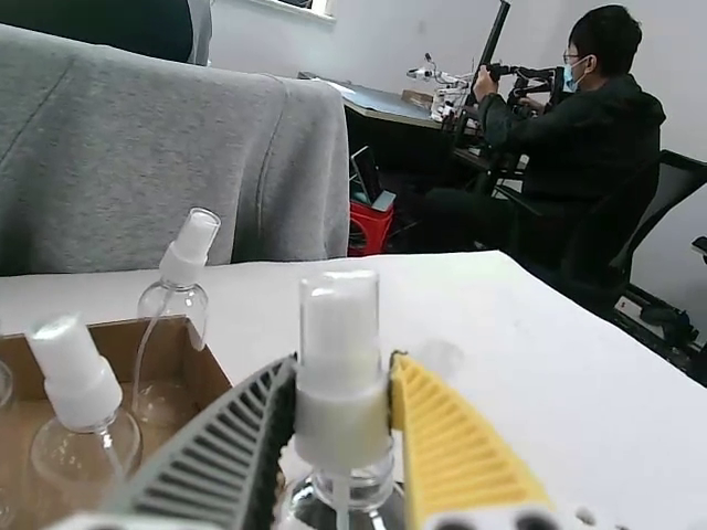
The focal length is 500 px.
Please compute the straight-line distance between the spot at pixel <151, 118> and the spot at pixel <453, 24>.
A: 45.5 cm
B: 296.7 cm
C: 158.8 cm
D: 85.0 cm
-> B
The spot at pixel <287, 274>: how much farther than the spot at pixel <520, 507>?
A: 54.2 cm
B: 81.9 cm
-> A
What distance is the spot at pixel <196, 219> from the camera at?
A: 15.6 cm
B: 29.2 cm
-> B
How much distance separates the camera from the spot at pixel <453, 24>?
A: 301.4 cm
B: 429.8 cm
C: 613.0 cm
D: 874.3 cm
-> A
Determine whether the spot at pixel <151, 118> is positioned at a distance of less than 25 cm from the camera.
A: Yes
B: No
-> B
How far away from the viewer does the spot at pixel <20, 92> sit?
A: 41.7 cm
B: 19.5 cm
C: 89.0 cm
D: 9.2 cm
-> A
